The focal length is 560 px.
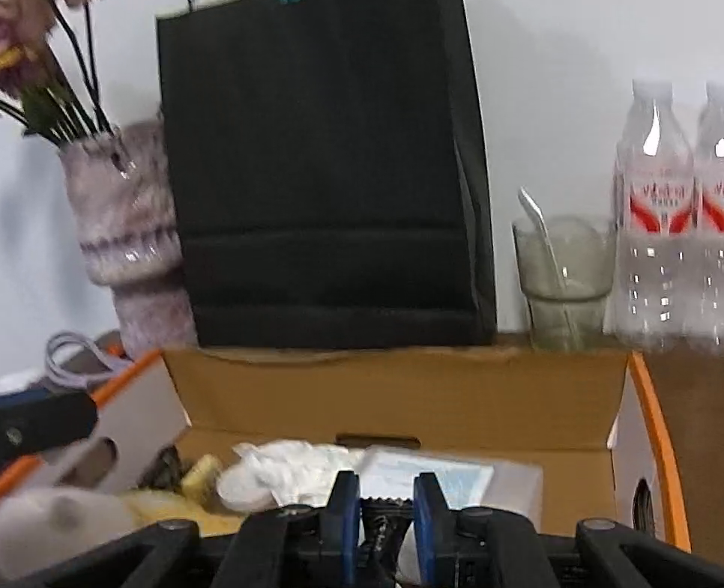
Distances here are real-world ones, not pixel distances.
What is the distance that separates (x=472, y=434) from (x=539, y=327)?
0.15m

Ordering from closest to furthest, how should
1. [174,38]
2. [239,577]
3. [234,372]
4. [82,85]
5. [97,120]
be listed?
[239,577]
[234,372]
[174,38]
[97,120]
[82,85]

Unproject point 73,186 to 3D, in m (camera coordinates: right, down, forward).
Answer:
(-0.281, -0.110, 0.486)

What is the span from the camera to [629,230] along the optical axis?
40.4 cm

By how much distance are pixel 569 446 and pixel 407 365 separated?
0.12m

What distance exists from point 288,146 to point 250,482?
24.9 centimetres

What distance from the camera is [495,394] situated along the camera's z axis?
0.33 meters

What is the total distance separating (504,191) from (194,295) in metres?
0.29

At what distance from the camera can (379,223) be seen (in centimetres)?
40.7

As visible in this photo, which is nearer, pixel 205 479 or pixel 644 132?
pixel 205 479

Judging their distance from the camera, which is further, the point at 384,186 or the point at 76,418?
the point at 384,186

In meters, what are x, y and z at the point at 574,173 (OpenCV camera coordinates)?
(0.183, -0.108, 0.454)

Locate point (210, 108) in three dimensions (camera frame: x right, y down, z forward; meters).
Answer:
(-0.124, -0.154, 0.431)

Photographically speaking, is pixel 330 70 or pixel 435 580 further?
pixel 330 70

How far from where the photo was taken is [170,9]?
0.52 metres

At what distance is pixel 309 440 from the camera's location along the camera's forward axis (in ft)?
1.27

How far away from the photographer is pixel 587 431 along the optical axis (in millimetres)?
318

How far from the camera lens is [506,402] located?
327mm

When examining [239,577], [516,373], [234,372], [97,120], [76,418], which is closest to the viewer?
[239,577]

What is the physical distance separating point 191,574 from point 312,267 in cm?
37.3

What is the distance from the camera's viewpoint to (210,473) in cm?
33.2

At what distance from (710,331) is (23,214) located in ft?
2.87

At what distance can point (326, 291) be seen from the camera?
44.7cm
